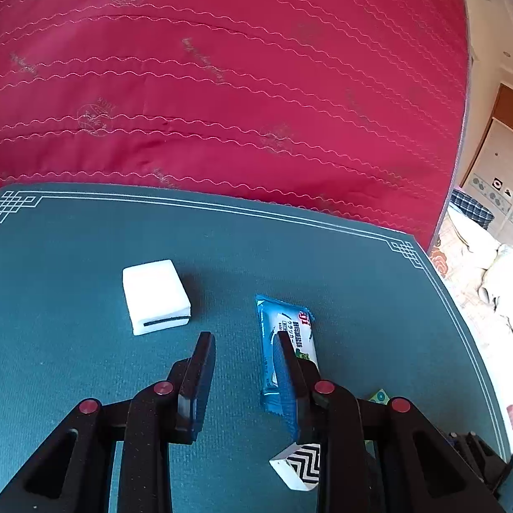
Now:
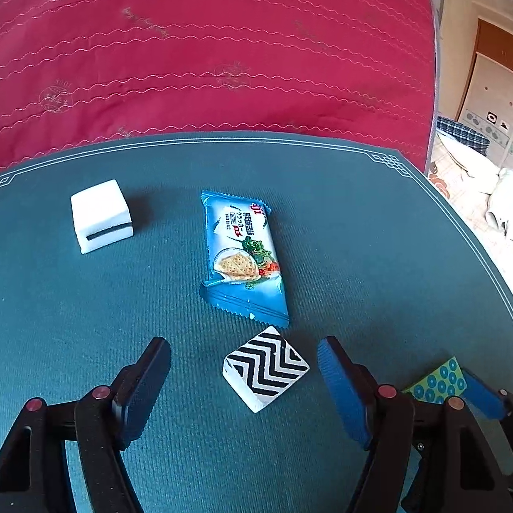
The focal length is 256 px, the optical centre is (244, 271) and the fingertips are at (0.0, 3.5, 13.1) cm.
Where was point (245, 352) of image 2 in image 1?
[299, 454]
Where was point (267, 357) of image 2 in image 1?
[313, 457]
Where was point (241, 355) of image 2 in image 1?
[296, 457]
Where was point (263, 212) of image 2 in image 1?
[309, 321]
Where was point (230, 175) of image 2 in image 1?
[272, 263]
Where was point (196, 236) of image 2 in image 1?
[248, 334]
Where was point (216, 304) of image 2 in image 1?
[270, 408]
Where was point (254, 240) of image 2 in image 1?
[302, 353]
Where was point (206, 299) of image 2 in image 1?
[263, 404]
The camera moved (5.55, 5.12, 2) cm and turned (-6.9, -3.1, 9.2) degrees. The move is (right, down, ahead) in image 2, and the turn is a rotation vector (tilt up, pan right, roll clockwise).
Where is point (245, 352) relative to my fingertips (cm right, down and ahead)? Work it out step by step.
Match in image 1: (299, 454)
Lens distortion: too large to triangulate
Depth ≈ 11.8 cm
Right of the camera ≈ 0.1 cm
Down from the camera ≈ 3.9 cm
Offset = (right, down, depth) − fingertips = (0.1, 3.9, 11.8) − (0.0, 3.5, 13.1) = (0.1, 0.4, -1.3) cm
Between the fingers? yes
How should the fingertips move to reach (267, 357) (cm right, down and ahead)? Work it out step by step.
Match in image 1: (313, 457)
Lens distortion: too large to triangulate
Depth ≈ 11.8 cm
Right of the camera ≈ 1.1 cm
Down from the camera ≈ 4.2 cm
Offset = (right, down, depth) − fingertips = (1.1, 4.2, 11.8) − (0.0, 3.5, 13.1) = (1.1, 0.7, -1.3) cm
Between the fingers? yes
